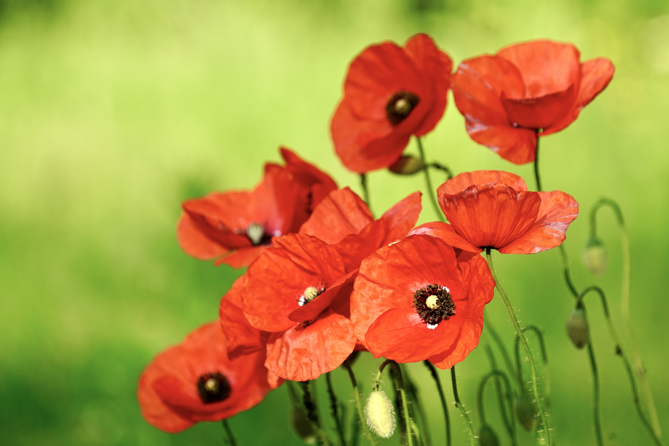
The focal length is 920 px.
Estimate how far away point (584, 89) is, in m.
0.484
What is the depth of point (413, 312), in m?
0.412
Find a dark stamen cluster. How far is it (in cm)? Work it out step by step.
Pixel: (439, 305)
Endpoints: (414, 293), (453, 314)
Size in pixels = sqrt((453 - 414)^2 + (314 - 293)^2) = 44 px
Physical size: about 2.0 cm
Distance = focal length * physical size / size in pixels = 920 * 2.0 / 44 = 41.8 cm
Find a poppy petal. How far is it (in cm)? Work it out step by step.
Pixel: (311, 347)
Endpoints: (266, 366), (352, 330)
Size in pixels = sqrt((352 - 266)^2 + (366 - 330)^2) = 93 px
Physical size: about 4.2 cm
Distance = focal length * physical size / size in pixels = 920 * 4.2 / 93 = 41.5 cm
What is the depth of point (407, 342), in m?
0.394
